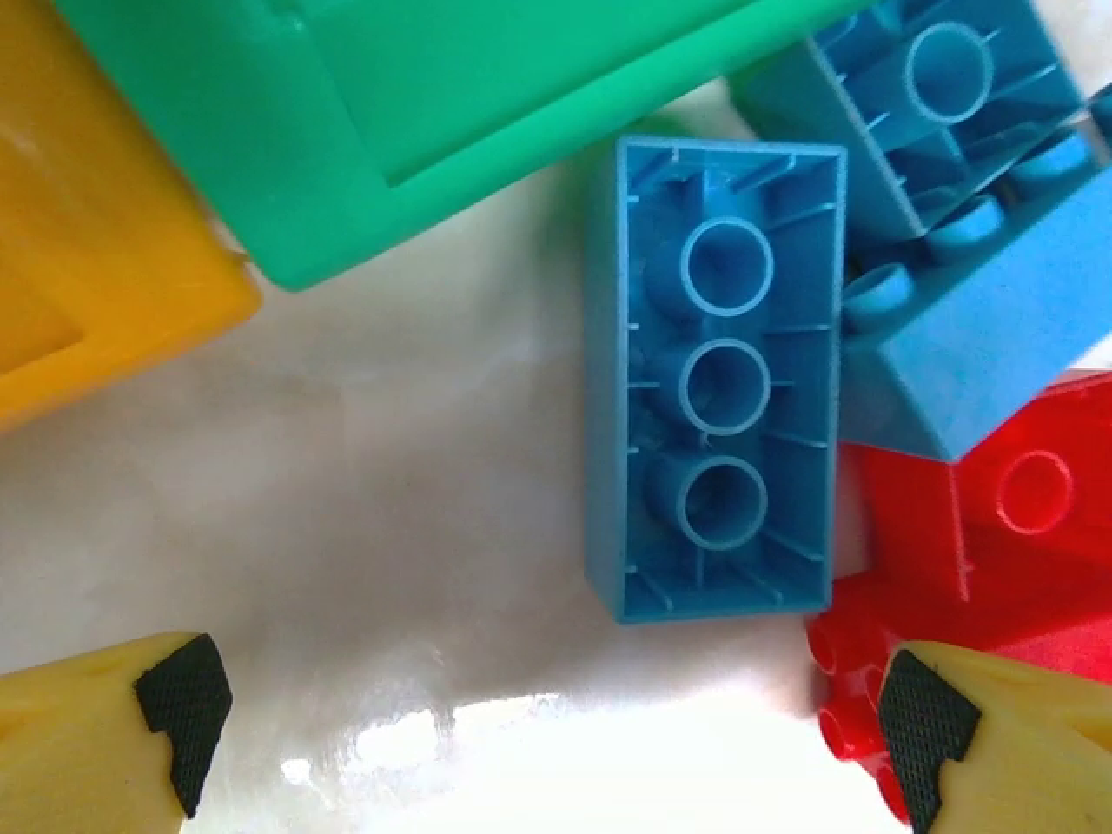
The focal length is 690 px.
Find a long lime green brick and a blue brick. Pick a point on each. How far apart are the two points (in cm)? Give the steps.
Long lime green brick: pixel (337, 125), depth ≈ 6.2 cm
Blue brick: pixel (716, 247), depth ≈ 9.4 cm
Difference across the image ≈ 4.2 cm
Depth difference = 9.4 − 6.2 = 3.2 cm
Distance = √(difference across the image² + depth difference²) = √(4.2² + 3.2²) = 5.3 cm
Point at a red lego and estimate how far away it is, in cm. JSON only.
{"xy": [970, 530], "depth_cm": 10.6}
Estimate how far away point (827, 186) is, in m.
0.090
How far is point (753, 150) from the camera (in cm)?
8.8
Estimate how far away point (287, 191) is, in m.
0.063
